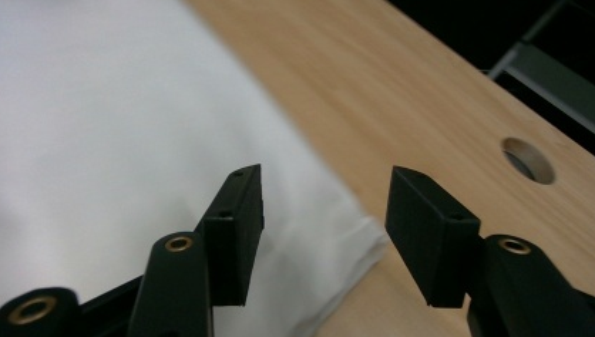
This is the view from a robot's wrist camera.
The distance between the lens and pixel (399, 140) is 23 cm.
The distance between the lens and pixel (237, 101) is 20 cm.
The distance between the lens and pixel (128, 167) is 15 cm.
